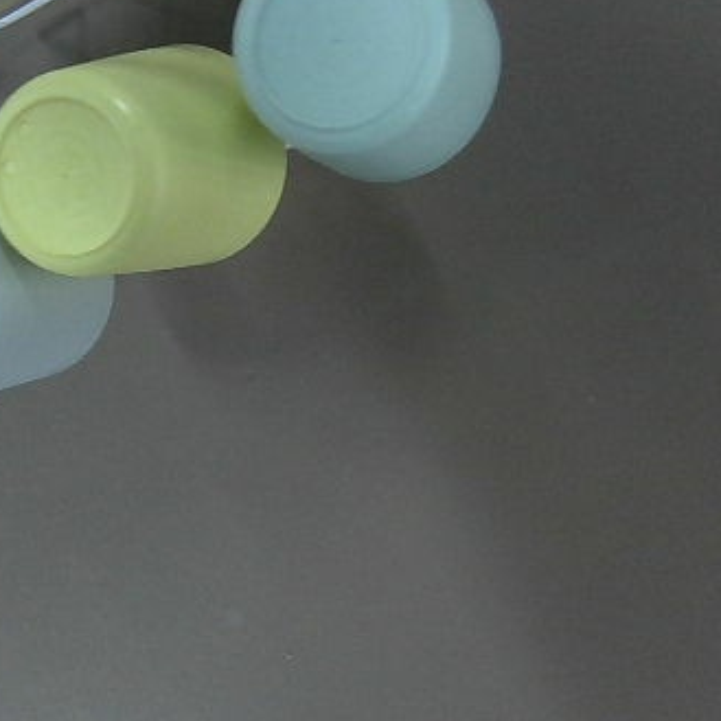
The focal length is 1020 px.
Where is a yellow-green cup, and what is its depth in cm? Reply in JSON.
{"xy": [132, 161], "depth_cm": 27.3}
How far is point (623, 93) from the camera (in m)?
0.405
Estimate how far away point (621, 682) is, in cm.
44.1
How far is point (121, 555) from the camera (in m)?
0.467
